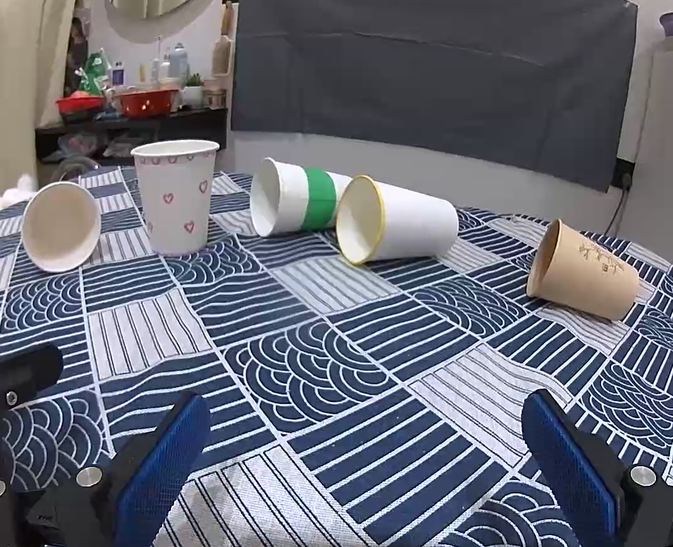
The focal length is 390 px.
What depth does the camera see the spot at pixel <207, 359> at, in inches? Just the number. 7.9
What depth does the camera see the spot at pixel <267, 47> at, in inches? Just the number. 38.7
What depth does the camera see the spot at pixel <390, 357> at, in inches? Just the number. 8.6
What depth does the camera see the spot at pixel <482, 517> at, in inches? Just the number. 4.9
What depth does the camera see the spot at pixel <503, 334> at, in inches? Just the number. 9.7
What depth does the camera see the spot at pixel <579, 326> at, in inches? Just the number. 10.4
